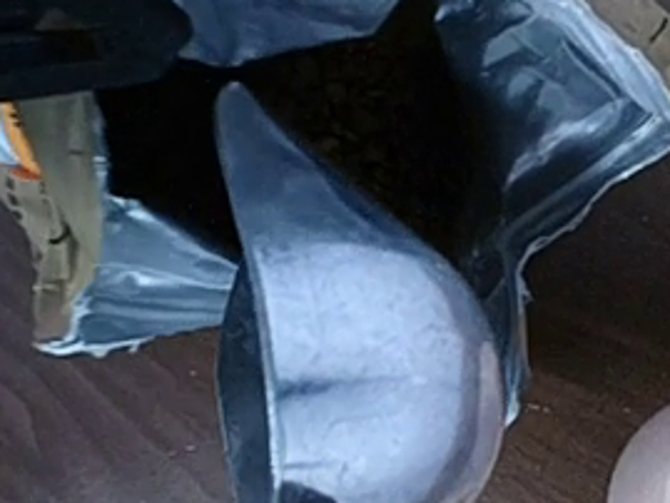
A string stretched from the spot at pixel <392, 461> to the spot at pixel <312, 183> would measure four centimetres.
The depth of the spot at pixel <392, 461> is ten centimetres.
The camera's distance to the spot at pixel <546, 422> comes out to twenty-nine centimetres.
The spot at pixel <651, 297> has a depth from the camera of thirty centimetres.
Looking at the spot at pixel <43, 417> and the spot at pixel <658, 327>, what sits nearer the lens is the spot at pixel <658, 327>.
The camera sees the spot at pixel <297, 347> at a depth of ten centimetres.
